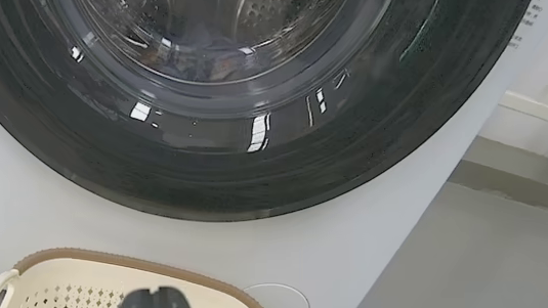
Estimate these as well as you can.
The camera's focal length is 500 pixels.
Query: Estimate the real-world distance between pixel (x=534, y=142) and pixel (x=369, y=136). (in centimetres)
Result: approx 130.8 centimetres
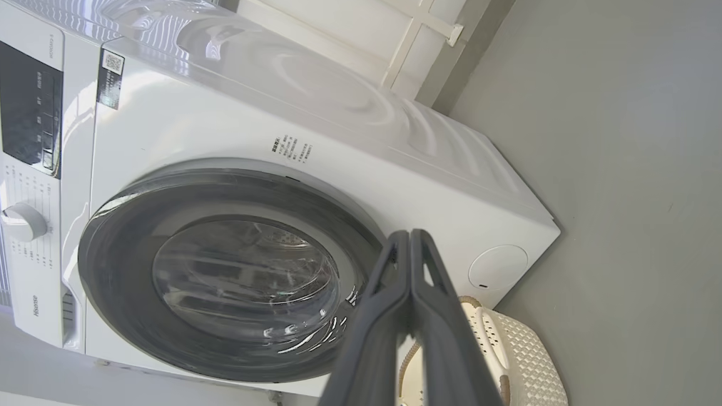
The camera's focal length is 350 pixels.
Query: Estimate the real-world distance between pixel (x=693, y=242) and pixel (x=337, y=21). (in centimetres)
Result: approx 105.3 centimetres
